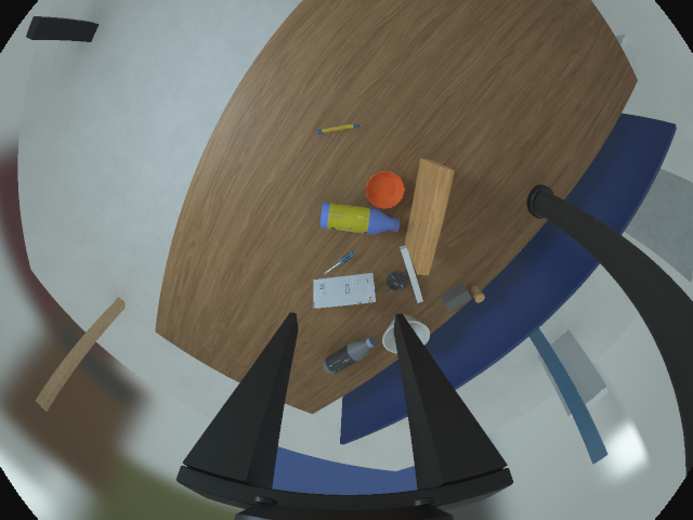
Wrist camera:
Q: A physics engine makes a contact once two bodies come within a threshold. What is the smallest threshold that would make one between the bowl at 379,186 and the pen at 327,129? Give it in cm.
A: 10.5cm
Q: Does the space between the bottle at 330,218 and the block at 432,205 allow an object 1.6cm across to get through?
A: yes
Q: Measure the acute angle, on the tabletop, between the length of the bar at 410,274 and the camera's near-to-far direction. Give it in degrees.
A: 26 degrees
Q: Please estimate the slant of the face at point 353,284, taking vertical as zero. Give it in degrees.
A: 30 degrees
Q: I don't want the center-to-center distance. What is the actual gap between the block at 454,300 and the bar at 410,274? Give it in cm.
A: 5.4cm
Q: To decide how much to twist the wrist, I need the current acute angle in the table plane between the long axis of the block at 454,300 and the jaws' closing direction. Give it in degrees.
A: 38 degrees
